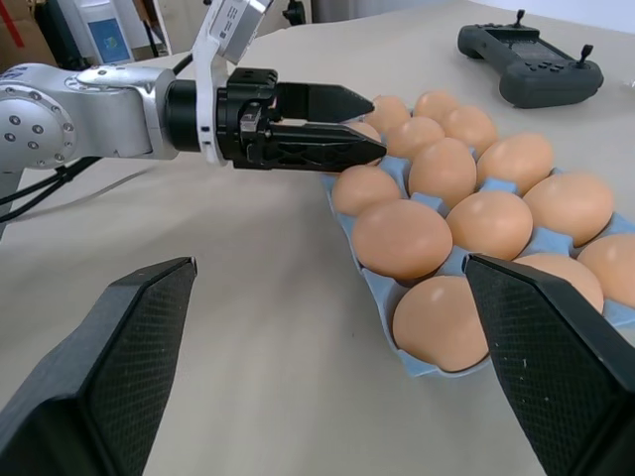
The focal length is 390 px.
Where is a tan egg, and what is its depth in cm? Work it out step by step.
Position in the image: (438, 327)
Edge pixels: (422, 281), (449, 371)
Size in the image = √((449 - 422)² + (371 - 281)²) = 94 px
True size ≈ 3.8 cm
Distance from the camera = focal length × true size / size in the image = 390 × 3.8 / 94 = 15.8 cm
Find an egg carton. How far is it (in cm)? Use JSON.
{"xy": [389, 292], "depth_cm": 18.4}
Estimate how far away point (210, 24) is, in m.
0.21
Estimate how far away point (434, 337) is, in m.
0.15
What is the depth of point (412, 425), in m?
0.17
